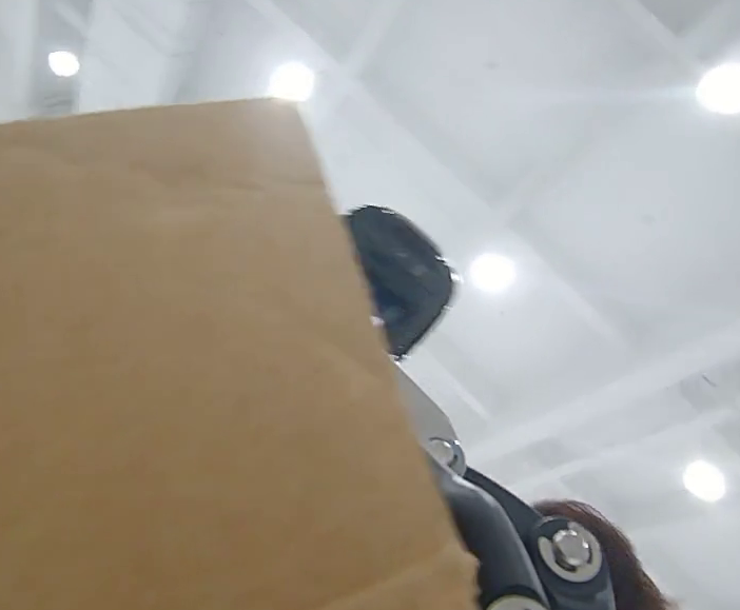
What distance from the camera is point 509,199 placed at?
17.235 ft

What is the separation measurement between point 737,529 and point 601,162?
4.34 meters

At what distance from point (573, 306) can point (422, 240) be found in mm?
5323

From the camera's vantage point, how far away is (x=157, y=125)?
0.08 meters

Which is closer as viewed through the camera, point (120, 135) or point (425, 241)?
point (120, 135)

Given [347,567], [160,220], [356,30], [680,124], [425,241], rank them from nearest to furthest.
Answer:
[347,567], [160,220], [425,241], [680,124], [356,30]

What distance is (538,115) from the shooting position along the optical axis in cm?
477.3

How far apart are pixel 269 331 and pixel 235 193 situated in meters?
0.03

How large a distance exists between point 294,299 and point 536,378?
6454mm

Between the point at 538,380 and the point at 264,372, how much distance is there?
254.81 inches

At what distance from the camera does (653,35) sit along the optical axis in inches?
160.90

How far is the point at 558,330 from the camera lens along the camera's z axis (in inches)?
224.88

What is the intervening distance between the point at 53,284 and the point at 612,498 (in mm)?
7316

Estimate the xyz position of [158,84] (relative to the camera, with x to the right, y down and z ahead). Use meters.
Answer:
(-2.474, -2.590, 5.670)

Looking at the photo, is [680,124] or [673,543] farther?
[673,543]

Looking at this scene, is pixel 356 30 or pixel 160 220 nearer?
pixel 160 220

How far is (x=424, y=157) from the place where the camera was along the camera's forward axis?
5425 millimetres

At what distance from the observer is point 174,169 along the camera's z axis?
0.07 meters

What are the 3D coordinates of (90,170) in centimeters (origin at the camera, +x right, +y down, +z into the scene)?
(-4.1, -2.0, 7.1)

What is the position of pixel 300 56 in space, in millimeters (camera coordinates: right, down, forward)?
(-735, -2667, 5309)

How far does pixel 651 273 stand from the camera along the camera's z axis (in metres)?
4.96

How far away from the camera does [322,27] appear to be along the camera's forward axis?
16.720ft

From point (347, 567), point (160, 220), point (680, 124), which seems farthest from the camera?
point (680, 124)
